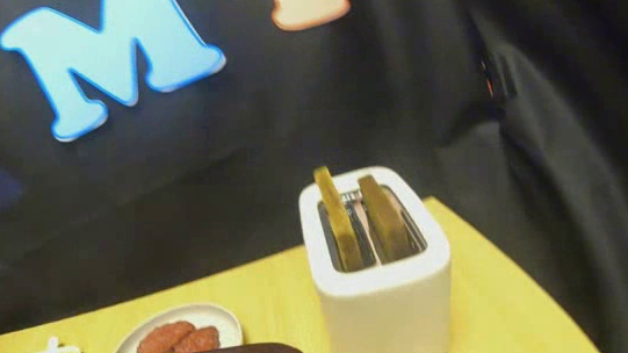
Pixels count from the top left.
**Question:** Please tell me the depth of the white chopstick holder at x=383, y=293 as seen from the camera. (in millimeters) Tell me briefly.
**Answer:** The camera is 279 mm from the white chopstick holder at x=383, y=293.

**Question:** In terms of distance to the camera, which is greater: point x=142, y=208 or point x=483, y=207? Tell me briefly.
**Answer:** It's point x=483, y=207.

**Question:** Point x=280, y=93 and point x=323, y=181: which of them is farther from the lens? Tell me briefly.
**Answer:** That's point x=280, y=93.

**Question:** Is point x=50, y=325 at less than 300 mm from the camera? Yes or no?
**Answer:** No.

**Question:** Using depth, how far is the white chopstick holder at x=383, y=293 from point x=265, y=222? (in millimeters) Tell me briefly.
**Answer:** That's roughly 426 mm.

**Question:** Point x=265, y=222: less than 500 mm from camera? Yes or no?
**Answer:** No.

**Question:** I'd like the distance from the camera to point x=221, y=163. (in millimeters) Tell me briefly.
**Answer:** Close to 635 mm.

